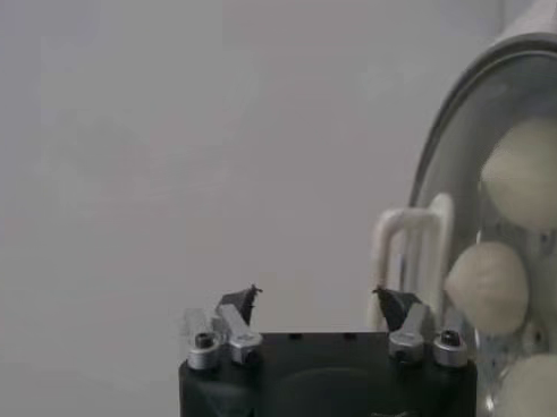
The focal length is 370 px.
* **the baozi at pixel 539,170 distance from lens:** 248 millimetres
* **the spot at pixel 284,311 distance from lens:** 558 millimetres
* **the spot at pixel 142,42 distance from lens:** 626 millimetres
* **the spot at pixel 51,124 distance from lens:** 593 millimetres
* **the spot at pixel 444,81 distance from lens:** 615 millimetres
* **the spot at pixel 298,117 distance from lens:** 609 millimetres
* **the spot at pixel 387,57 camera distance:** 629 millimetres
